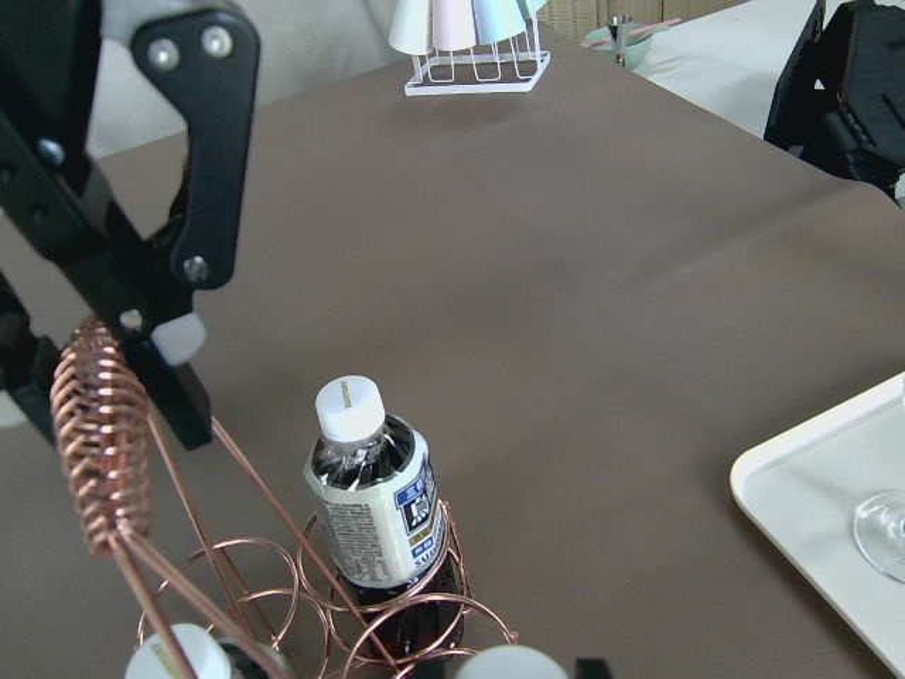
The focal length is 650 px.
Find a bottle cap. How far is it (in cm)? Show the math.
Pixel: (349, 403)
Opposite edges: (318, 417), (380, 400)
Span in the image = √((380 - 318)² + (417 - 400)²) = 64 px
Actual span ≈ 3.0 cm
Depth = focal length · actual span / span in the image = 650 · 3.0 / 64 = 30.5 cm
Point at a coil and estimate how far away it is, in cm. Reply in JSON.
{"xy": [99, 399], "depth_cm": 15.1}
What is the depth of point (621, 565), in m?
0.439
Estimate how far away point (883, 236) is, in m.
0.633
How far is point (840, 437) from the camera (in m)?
0.478
